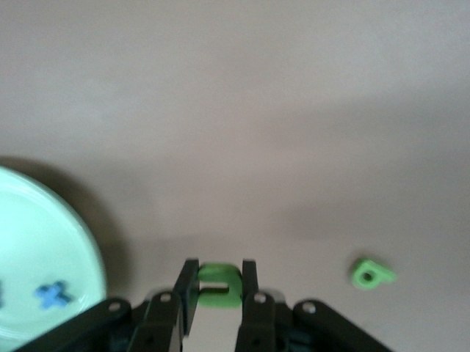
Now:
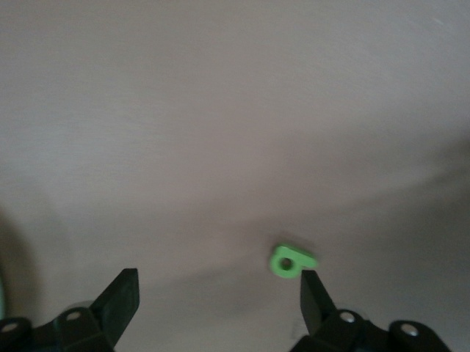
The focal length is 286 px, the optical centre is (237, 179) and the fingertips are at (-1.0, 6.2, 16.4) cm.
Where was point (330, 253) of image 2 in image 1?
[407, 268]
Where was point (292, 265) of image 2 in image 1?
[373, 277]
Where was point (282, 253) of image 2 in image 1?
[367, 266]
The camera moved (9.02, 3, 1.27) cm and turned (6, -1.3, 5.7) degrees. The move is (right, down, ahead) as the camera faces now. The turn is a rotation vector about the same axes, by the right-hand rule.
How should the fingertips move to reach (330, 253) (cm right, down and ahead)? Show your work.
Match in image 1: (407, 268)
Lens distortion: small
With the camera's turn undone = (407, 268) rotated by (-6, 1.3, -5.7) degrees = (432, 285)
Disparity in x = 432 − 330 = 102 px
Pixels from centre = 432 − 237 = 195 px
Depth = (focal length × move right − pixels from centre × move ahead) ÷ disparity = (286 × 9.02 − 195 × 1.27) ÷ 102 = (2579.72 − 247.65) ÷ 102 = 2332.07 ÷ 102 = 22.9 cm
Right of the camera = (x − centre x) × depth ÷ focal length = (330 − 237) × 22.9 ÷ 286 = 7.4 cm
Down from the camera = (y − centre y) × depth ÷ focal length = (253 − 179) × 22.9 ÷ 286 = 5.9 cm
Offset = (right, down, depth) − fingertips = (7.4, 5.9, 22.9) − (-1.0, 6.2, 16.4) = (8.4, -0.3, 6.5) cm
Would closing now pinch that exact spot? no
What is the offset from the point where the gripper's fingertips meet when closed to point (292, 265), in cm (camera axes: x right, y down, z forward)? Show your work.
Match in image 1: (373, 277)
Lens distortion: small
With the camera's turn undone = (373, 277) rotated by (-6, 1.3, -5.7) degrees = (398, 298)
Disparity in x = 398 − 292 = 106 px
Pixels from centre = 398 − 237 = 161 px
Depth = (focal length × move right − pixels from centre × move ahead) ÷ disparity = (286 × 9.02 − 161 × 1.27) ÷ 106 = (2579.72 − 204.47) ÷ 106 = 2375.25 ÷ 106 = 22.4 cm
Right of the camera = (x − centre x) × depth ÷ focal length = (292 − 237) × 22.4 ÷ 286 = 4.3 cm
Down from the camera = (y − centre y) × depth ÷ focal length = (265 − 179) × 22.4 ÷ 286 = 6.7 cm
Offset = (right, down, depth) − fingertips = (4.3, 6.7, 22.4) − (-1.0, 6.2, 16.4) = (5.3, 0.5, 6.0) cm
Would closing now pinch that exact spot? no
